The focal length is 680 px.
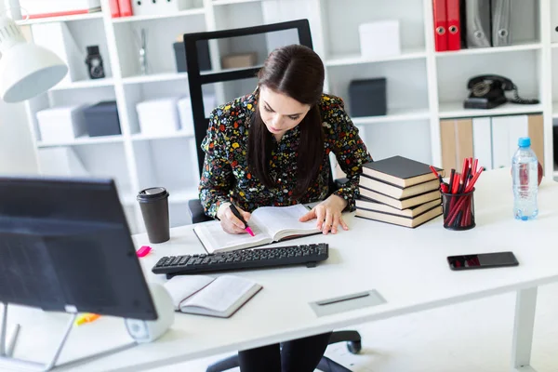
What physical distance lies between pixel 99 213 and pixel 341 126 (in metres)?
1.09

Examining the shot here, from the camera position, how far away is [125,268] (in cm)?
116

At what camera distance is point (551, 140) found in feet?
10.5

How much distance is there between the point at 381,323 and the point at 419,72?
1.48 meters

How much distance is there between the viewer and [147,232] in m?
1.78

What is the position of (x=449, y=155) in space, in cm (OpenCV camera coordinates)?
(82, -15, 329)

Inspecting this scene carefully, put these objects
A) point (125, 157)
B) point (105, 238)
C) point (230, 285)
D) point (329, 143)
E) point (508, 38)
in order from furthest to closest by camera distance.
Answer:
1. point (125, 157)
2. point (508, 38)
3. point (329, 143)
4. point (230, 285)
5. point (105, 238)

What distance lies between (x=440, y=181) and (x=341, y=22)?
1.87m

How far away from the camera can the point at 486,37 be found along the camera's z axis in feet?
10.2

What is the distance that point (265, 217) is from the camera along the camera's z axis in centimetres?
185

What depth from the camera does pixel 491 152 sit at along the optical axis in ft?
10.6

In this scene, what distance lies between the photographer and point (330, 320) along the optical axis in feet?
4.25

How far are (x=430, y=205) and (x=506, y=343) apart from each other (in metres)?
0.85

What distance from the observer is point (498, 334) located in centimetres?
238

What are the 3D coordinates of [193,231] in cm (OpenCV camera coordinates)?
(-23, 12, 185)

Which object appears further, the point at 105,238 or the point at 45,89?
the point at 45,89

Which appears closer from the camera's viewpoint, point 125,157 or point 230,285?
point 230,285

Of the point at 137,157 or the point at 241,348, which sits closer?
the point at 241,348

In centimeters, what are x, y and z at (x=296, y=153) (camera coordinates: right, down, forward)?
(5, -10, 206)

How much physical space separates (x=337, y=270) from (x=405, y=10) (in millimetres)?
2183

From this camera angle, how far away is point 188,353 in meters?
1.24

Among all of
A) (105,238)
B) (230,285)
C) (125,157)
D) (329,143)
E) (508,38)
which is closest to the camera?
(105,238)

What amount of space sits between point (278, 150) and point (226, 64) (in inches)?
51.7
